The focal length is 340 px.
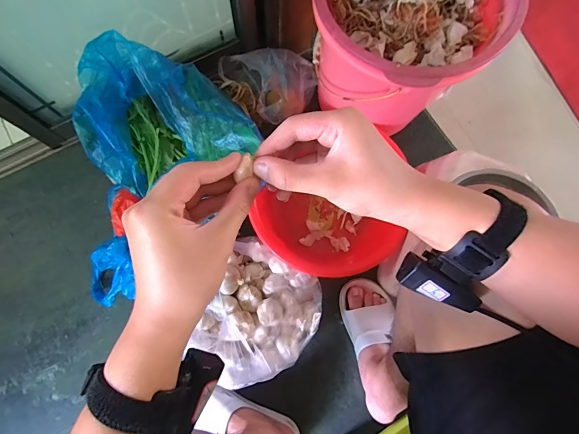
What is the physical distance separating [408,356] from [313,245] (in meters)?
0.397

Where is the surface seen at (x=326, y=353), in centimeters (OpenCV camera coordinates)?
(8.2, 31.0, 78.6)

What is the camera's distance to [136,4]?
639mm

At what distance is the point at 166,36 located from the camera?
747 millimetres

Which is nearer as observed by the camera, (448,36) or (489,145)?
(448,36)

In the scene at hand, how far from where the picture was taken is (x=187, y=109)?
2.120ft

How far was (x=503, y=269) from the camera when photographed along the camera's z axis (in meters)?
0.281

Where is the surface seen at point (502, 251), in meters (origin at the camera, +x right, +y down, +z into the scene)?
(0.164, 0.027, 0.271)

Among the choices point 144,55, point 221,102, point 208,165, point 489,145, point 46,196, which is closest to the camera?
point 208,165

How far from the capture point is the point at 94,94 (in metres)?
0.637

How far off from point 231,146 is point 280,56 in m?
0.280

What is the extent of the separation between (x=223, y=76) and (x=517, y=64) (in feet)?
2.741

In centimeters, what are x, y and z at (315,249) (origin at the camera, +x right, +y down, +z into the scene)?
(6.0, 7.6, 80.8)

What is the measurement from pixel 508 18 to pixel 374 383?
2.202 ft

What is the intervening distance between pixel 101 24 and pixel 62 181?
395mm

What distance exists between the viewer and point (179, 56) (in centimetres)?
79.8

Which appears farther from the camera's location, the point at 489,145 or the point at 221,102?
the point at 489,145

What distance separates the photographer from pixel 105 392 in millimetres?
226

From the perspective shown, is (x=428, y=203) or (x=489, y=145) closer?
(x=428, y=203)

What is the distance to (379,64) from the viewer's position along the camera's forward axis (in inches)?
21.23

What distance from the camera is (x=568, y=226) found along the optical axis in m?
0.275

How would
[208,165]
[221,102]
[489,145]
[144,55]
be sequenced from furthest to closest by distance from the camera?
[489,145]
[221,102]
[144,55]
[208,165]

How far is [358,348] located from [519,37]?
100.3 centimetres
